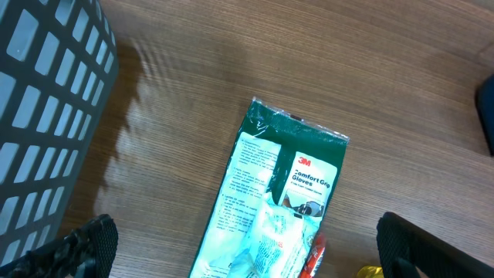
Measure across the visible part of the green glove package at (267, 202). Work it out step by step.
Physical size ≈ 12.5 cm
Edge pixels: (220, 186), (320, 221)
Size in pixels = √((320 - 220)² + (221 - 186)²) = 106 px
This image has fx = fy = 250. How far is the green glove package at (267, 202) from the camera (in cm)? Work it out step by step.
Distance = focal length × physical size / size in pixels = 250 × 12.5 / 106 = 29.5 cm
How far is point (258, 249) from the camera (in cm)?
26.8
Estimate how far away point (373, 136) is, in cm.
33.9
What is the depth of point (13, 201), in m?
0.168
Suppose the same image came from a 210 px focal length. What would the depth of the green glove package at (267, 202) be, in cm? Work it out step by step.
Distance = focal length × physical size / size in pixels = 210 × 12.5 / 106 = 24.8 cm
